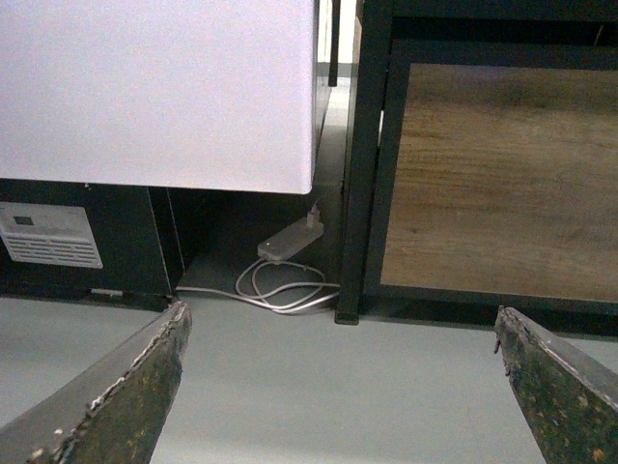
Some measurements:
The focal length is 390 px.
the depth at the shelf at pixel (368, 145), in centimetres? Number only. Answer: 64.9
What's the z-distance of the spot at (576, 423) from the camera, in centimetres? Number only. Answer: 7.4
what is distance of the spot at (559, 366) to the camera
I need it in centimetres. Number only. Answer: 7.7
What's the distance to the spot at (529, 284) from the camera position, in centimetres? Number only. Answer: 75.3
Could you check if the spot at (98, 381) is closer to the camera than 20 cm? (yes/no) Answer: Yes.
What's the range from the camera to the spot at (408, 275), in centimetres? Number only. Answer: 77.3
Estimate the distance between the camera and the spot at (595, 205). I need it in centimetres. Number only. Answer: 64.9
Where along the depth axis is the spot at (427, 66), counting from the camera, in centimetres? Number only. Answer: 56.8
